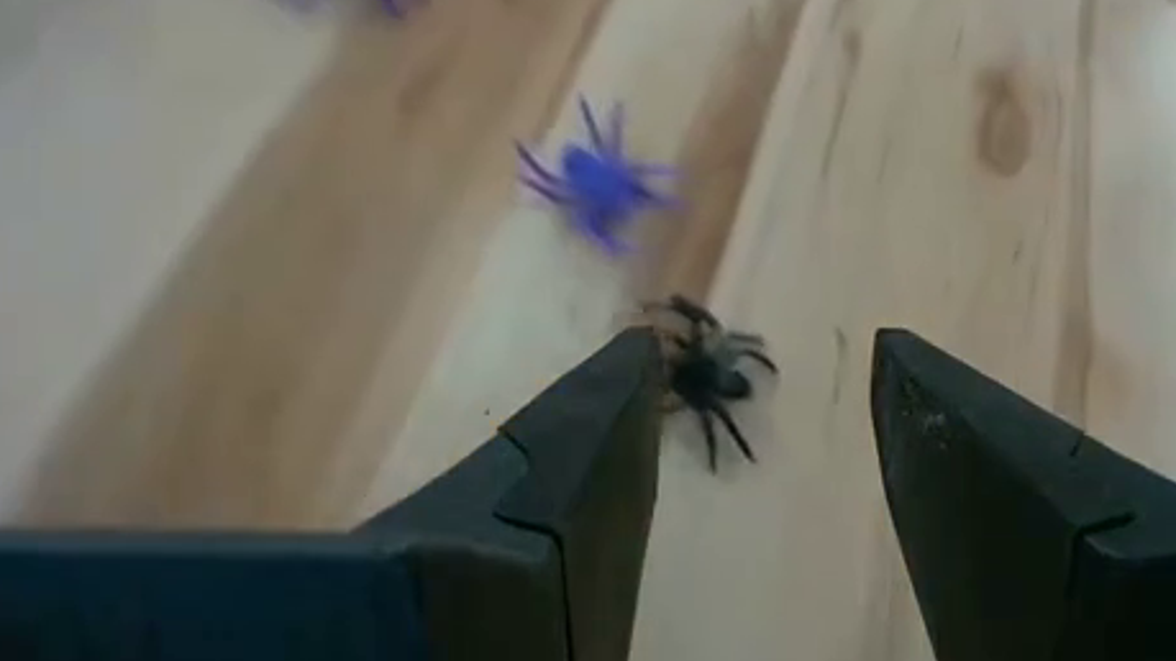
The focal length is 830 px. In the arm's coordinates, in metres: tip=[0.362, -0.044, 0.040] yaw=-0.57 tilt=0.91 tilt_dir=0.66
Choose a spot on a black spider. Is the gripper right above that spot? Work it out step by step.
Black spider: at (705, 370)
Going straight down, the gripper lands at: (643, 456)
Gap right in the image: about 0.011 m
Gap up in the image: about 0.018 m
Image right, in the arm's axes = (cos(yaw), sin(yaw)) = (cos(-0.57), sin(-0.57)) = (0.842, -0.540)
Image up, in the arm's axes = (-sin(yaw), cos(yaw)) = (0.540, 0.842)
Move = gap right * image right + gap up * image up = 0.011 * (0.842, -0.540) + 0.018 * (0.540, 0.842) = (0.019, 0.009) m
New position = tip + move = (0.362, -0.044) + (0.019, 0.009) = (0.381, -0.035) m
Length of the move = sqrt(0.019^2 + 0.009^2) = 0.021 m
Lined up (within 0.02 m)? 0.021 >= 0.02, so no
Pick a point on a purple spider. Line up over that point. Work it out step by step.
Purple spider: at (598, 180)
Going straight down, the gripper lands at: (643, 456)
Gap right in the image: about -0.013 m
Gap up in the image: about 0.054 m
Image right, in the arm's axes = (cos(yaw), sin(yaw)) = (cos(-0.57), sin(-0.57)) = (0.842, -0.540)
Image up, in the arm's axes = (-sin(yaw), cos(yaw)) = (0.540, 0.842)
Move = gap right * image right + gap up * image up = -0.013 * (0.842, -0.540) + 0.054 * (0.540, 0.842) = (0.018, 0.052) m
New position = tip + move = (0.362, -0.044) + (0.018, 0.052) = (0.380, 0.008) m
Length of the move = sqrt(0.018^2 + 0.052^2) = 0.055 m
Lined up before moving (within 0.02 m)? 0.055 >= 0.02, so no
